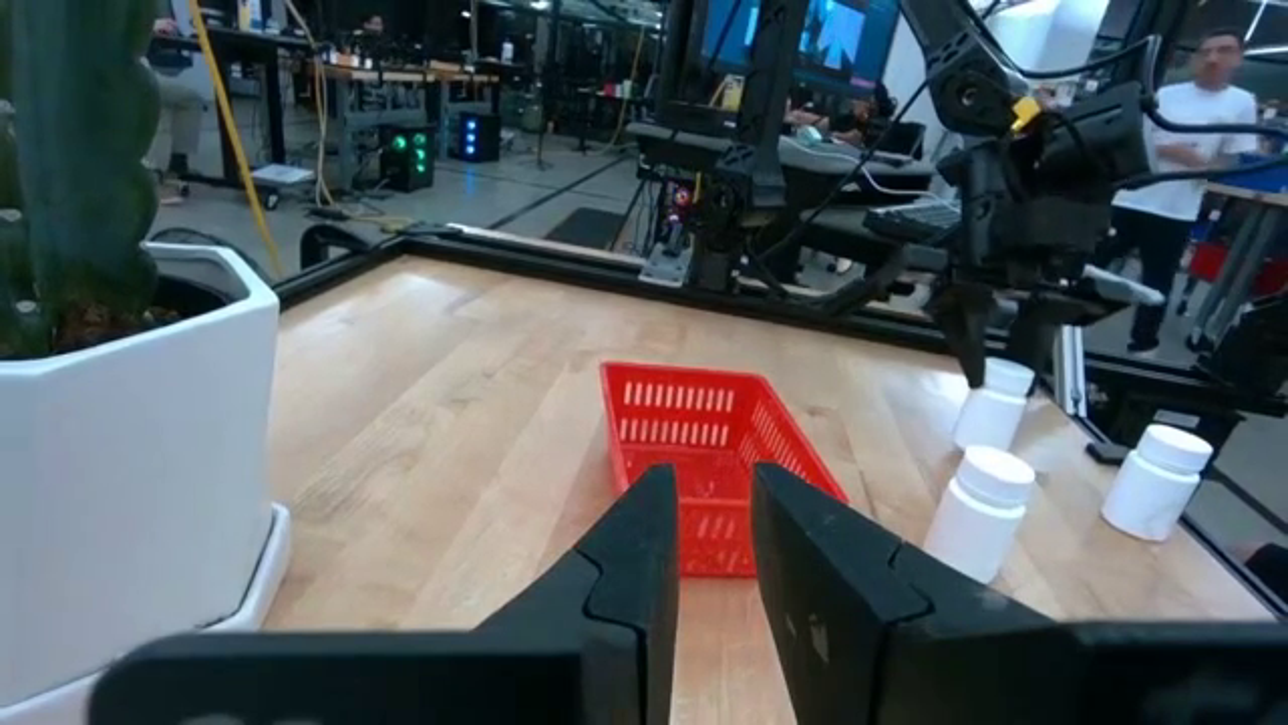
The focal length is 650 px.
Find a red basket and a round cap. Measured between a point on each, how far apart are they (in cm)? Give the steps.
Red basket: at (705, 421), depth ≈ 43.2 cm
Round cap: at (995, 476), depth ≈ 34.1 cm
Gap in the image plane ≈ 14.7 cm
Depth gap = 43.2 - 34.1 = 9.1 cm
Total distance = √(gap in the image plane² + depth gap²) = √(14.7² + 9.1²) = 17.3 cm
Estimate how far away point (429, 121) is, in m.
3.85
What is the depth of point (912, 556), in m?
0.07
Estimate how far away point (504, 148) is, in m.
4.40
